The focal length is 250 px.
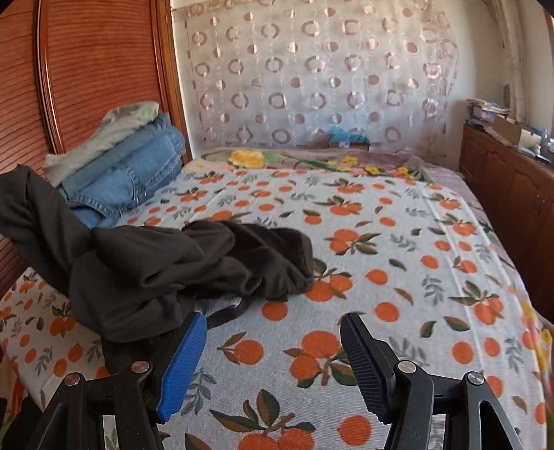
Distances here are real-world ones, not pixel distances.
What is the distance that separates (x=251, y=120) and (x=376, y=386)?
2.210 m

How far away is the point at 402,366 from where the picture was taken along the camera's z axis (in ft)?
0.220

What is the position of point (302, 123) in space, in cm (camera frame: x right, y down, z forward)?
(20.7, -82.5, 197.9)

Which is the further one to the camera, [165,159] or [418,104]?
[418,104]

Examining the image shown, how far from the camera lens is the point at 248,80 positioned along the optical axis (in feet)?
6.106

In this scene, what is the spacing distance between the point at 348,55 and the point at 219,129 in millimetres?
1254

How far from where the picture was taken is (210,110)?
206.7 cm

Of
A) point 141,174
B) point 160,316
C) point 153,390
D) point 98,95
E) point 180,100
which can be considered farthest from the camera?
point 180,100

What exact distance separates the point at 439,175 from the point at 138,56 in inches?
62.71

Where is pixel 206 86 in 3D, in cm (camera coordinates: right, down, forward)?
(-59.3, -121.4, 193.9)

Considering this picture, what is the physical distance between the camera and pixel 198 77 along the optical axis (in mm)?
1900

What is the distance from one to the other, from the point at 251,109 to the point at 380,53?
1138mm

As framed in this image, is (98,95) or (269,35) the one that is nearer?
(98,95)

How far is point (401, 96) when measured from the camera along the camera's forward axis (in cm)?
164.4

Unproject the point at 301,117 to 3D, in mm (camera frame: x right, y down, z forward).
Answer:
(199, -872, 1949)

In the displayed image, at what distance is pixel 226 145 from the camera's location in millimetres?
2232

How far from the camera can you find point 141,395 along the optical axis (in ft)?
0.181

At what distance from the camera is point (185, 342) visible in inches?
3.45

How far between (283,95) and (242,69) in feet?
1.326

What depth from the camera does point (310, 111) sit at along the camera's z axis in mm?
1905

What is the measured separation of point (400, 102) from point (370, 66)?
0.364m

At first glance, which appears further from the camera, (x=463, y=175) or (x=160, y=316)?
(x=463, y=175)

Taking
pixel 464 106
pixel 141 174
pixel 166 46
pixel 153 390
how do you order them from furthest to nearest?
1. pixel 464 106
2. pixel 166 46
3. pixel 141 174
4. pixel 153 390
